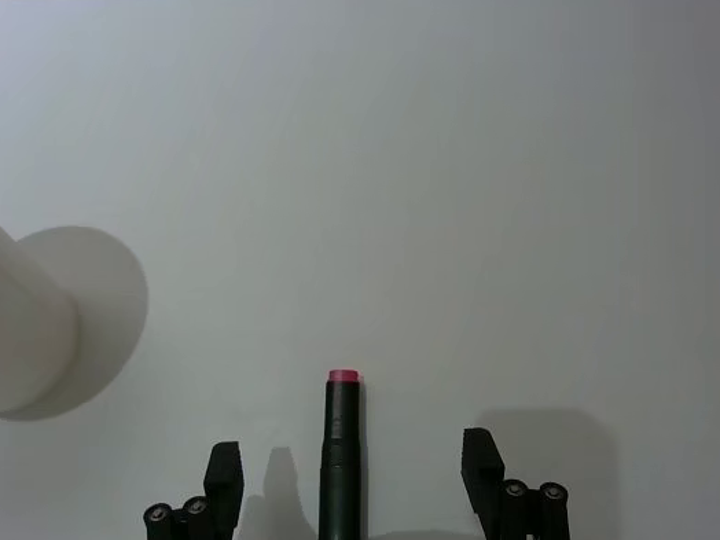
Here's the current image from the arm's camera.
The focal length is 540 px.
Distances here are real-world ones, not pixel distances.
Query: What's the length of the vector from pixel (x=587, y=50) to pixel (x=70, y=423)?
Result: ~32.6 centimeters.
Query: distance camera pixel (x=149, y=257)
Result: ~26.2 centimeters.
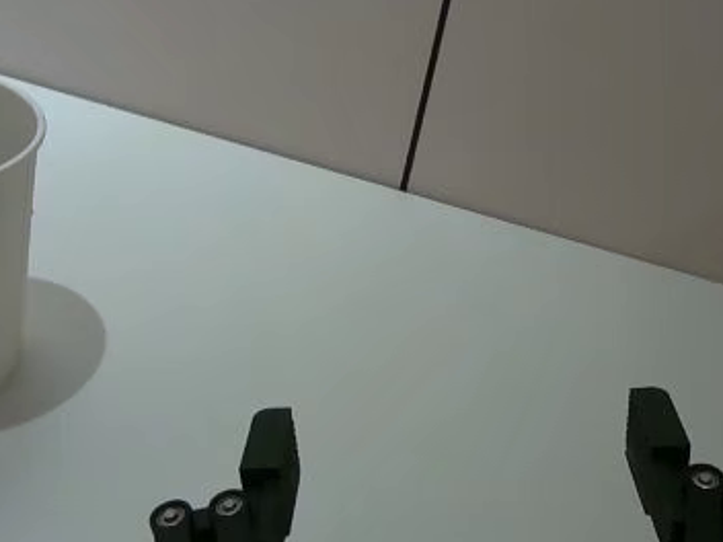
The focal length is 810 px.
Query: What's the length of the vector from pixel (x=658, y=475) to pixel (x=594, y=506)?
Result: ~21.3 centimeters.
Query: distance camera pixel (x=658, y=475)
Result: ~15.7 centimeters.
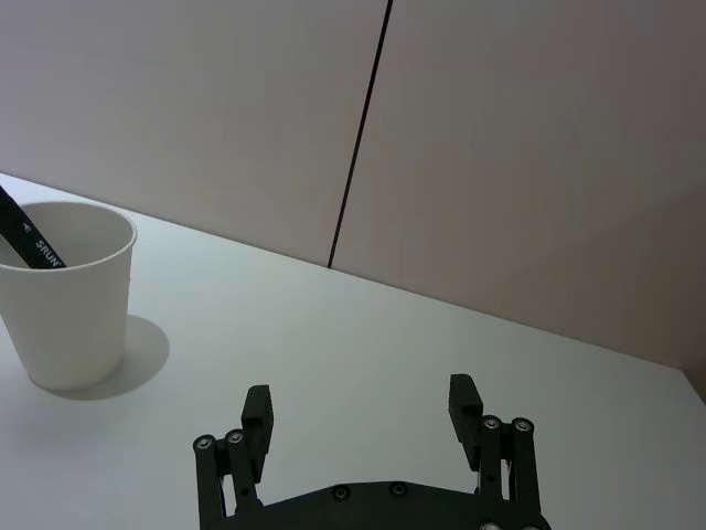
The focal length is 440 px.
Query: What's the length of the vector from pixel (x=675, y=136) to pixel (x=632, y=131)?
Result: ~3.4 centimeters.
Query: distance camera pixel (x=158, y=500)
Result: ~26.8 centimeters.
